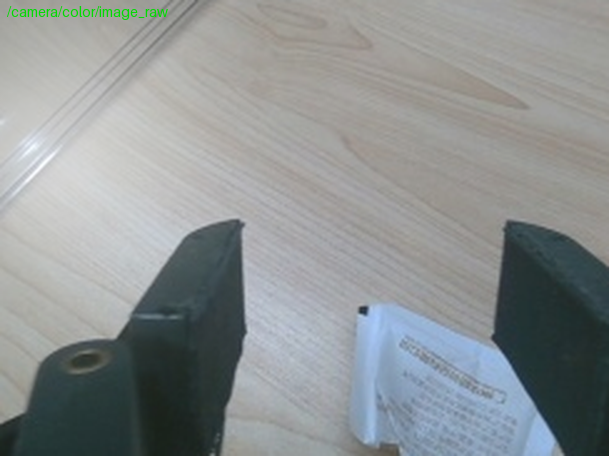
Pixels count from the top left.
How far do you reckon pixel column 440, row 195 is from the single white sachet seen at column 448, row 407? 77 millimetres.
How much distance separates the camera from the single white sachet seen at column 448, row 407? 155 millimetres.
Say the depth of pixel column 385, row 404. 148 millimetres.
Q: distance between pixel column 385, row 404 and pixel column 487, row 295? 55 millimetres.
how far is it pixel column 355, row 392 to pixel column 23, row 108 190 millimetres.
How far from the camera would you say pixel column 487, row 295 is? 178 millimetres.
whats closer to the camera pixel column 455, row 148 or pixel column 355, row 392 Pixel column 355, row 392.
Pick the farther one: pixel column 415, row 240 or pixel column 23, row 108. Pixel column 23, row 108.
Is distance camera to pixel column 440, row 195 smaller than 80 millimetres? Nope.
